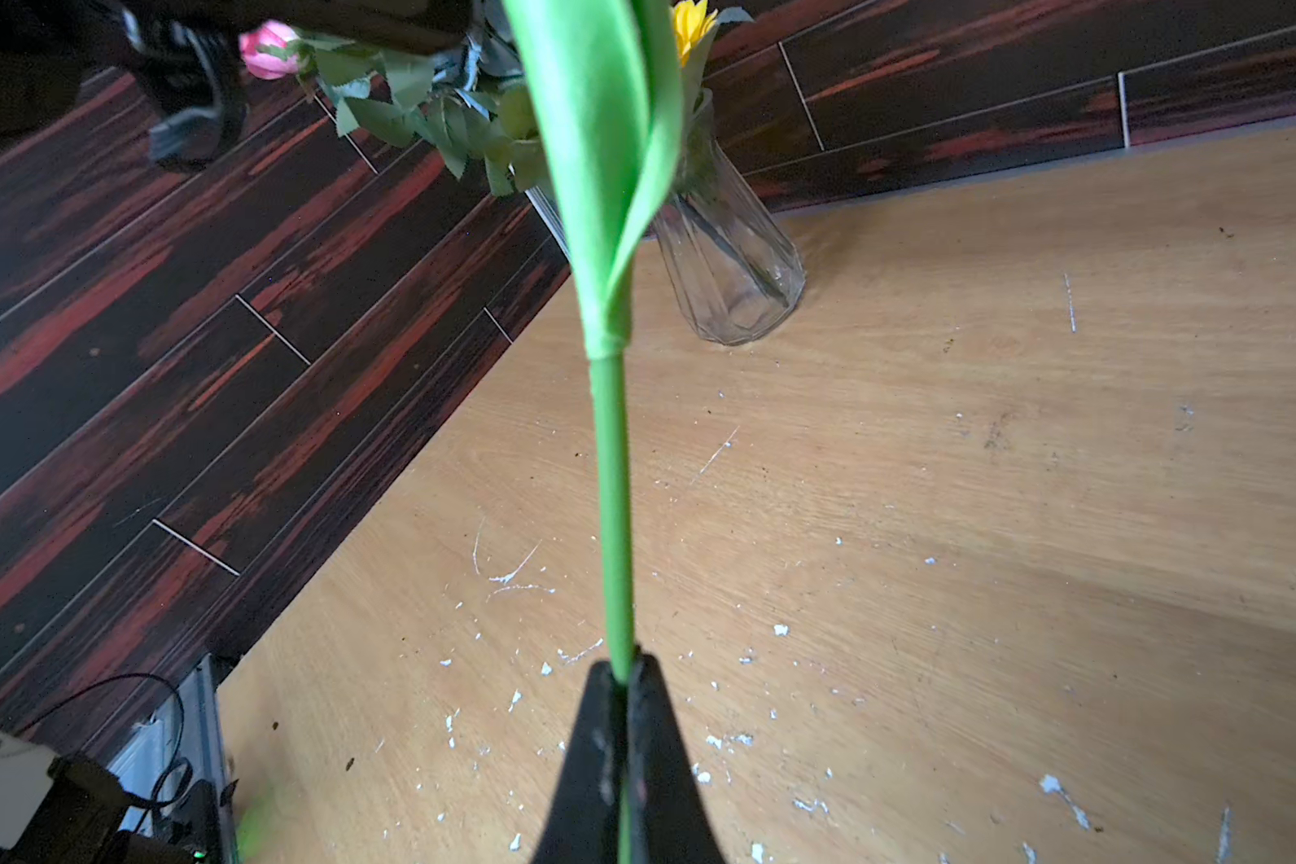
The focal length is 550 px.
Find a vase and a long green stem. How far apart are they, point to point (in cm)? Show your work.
Vase: at (736, 267), depth ≈ 45.0 cm
Long green stem: at (606, 369), depth ≈ 7.3 cm
Gap in the image plane ≈ 13.5 cm
Depth gap = 45.0 − 7.3 = 37.7 cm
Straight-line distance = √(gap in the image plane² + depth gap²) = √(13.5² + 37.7²) = 40.0 cm
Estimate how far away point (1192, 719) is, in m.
0.19
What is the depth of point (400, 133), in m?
0.38
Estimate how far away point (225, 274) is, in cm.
63.6
